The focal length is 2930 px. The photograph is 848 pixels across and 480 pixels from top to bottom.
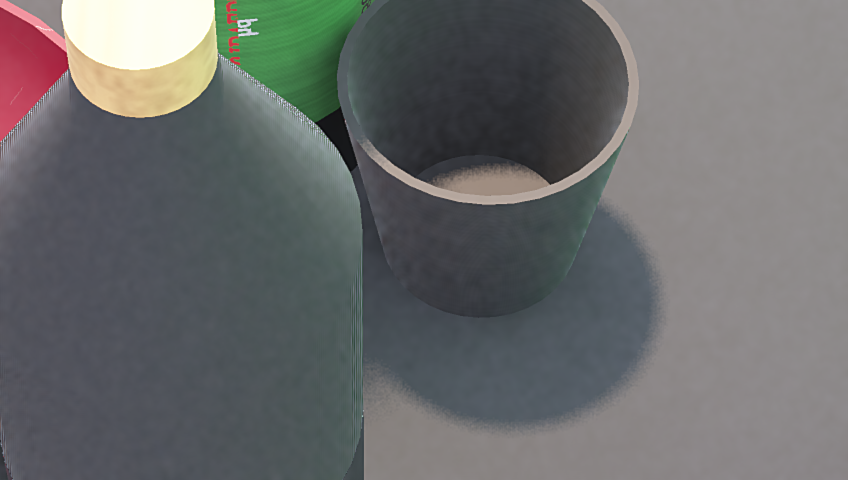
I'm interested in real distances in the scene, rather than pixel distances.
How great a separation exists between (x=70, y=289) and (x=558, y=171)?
0.334 m

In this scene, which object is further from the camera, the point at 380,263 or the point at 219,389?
the point at 380,263

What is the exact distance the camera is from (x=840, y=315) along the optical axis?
909 mm

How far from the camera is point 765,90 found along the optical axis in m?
0.956

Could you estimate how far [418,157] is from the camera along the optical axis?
92.6 cm

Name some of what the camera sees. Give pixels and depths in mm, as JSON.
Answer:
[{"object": "cup", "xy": [485, 136], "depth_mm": 929}]

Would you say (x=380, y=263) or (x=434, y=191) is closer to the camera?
(x=434, y=191)

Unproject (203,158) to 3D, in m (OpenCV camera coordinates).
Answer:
(-0.045, -0.017, 0.596)

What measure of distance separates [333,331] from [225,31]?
0.754 feet

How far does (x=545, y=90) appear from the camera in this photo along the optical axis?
0.906 metres

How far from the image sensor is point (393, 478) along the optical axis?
0.875 metres

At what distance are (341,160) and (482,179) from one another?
28.0 centimetres

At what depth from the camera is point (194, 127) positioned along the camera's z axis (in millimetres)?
591

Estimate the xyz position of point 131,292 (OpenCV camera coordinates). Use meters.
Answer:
(-0.061, 0.011, 0.607)

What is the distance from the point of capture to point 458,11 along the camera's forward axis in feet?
2.917

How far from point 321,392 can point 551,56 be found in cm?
26.8

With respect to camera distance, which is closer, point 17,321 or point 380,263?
point 17,321

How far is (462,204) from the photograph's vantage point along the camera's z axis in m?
0.833
